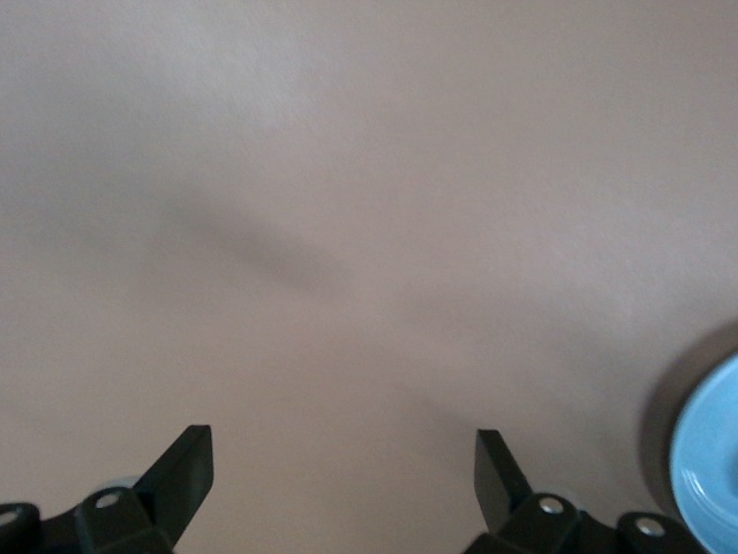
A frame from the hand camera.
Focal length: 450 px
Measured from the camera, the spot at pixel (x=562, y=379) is 332 mm away.
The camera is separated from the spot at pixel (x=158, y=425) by 360 mm.
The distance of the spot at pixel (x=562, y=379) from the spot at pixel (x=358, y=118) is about 241 mm.
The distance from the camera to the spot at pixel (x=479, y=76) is 300 mm.
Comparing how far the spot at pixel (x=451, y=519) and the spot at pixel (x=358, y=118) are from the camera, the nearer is the spot at pixel (x=358, y=118).
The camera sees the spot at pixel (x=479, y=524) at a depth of 357 mm.
